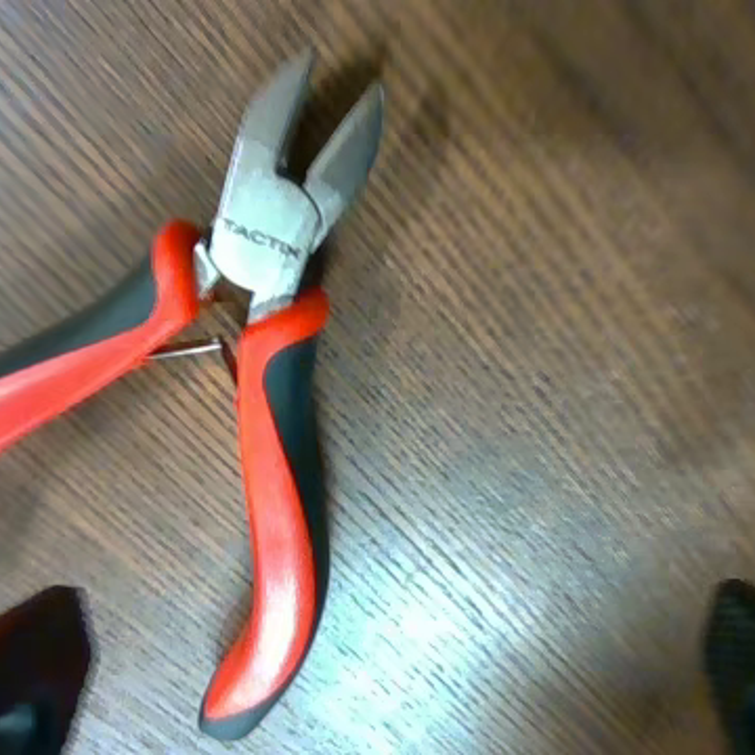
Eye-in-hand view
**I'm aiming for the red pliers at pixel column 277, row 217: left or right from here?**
Left

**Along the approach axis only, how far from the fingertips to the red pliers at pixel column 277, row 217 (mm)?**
15 mm

